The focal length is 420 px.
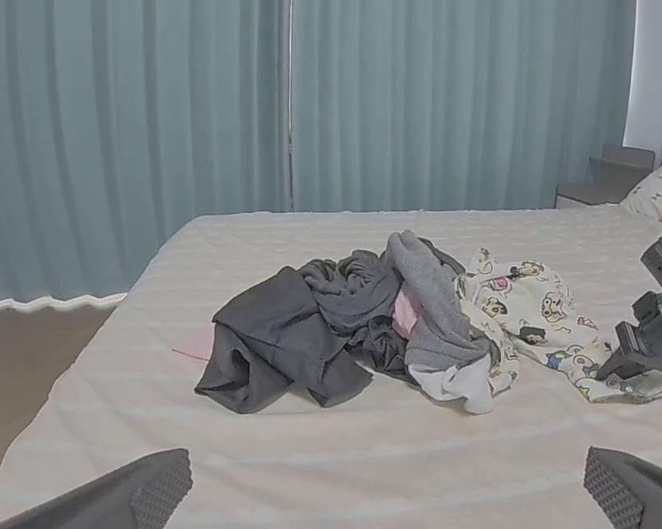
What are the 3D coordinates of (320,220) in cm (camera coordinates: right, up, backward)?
(-3.4, 14.0, -134.4)

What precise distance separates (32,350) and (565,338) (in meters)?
1.684

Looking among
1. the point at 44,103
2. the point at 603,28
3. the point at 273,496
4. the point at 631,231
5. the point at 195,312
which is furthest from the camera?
the point at 603,28

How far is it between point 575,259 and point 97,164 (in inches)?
65.81

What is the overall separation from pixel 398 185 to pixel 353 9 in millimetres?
725

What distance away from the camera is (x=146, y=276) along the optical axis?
91.6cm

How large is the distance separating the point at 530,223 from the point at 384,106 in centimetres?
72.9

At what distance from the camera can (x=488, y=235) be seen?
1175 mm

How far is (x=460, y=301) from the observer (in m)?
0.588

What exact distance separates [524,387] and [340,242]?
0.695 meters

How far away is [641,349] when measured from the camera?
42.1cm

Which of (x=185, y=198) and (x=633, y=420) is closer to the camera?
(x=633, y=420)

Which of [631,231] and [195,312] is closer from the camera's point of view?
[195,312]

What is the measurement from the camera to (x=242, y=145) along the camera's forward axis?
5.114 feet

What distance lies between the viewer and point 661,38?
4.677 ft

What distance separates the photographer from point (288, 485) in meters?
0.386

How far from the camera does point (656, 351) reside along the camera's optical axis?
0.413m

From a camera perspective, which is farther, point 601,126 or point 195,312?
point 601,126

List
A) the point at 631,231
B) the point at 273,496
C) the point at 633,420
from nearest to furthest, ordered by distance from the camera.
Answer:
the point at 273,496
the point at 633,420
the point at 631,231

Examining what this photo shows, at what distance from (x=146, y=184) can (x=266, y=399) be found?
1.335 m

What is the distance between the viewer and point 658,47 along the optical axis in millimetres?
1456

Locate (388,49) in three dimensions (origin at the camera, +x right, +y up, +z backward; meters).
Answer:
(0.208, 0.833, -1.507)

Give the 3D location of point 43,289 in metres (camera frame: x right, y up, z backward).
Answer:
(-1.269, -0.118, -1.689)
